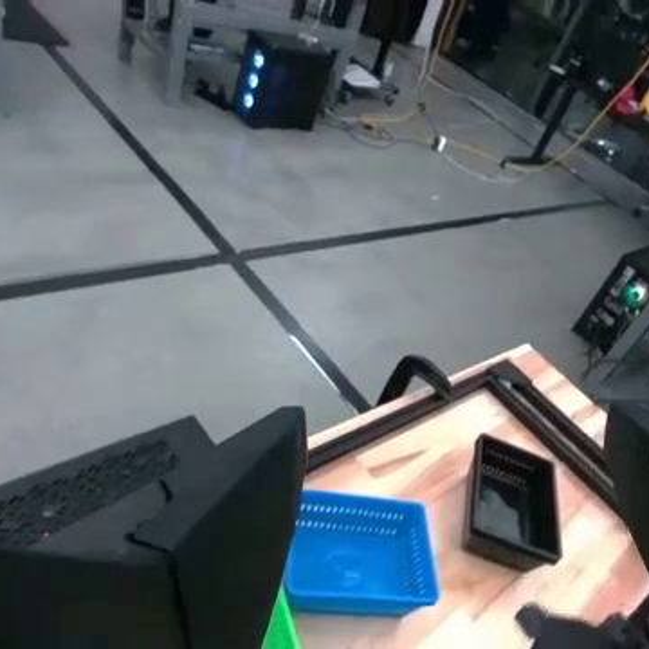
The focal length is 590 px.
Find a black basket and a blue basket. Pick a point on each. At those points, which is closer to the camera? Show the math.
Black basket: pixel (511, 502), depth ≈ 79.0 cm
Blue basket: pixel (363, 570), depth ≈ 63.0 cm
Comparison: 63.0 < 79.0
Closer to the camera: blue basket
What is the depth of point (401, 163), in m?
4.05
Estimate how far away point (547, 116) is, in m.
5.42
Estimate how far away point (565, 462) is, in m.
0.91
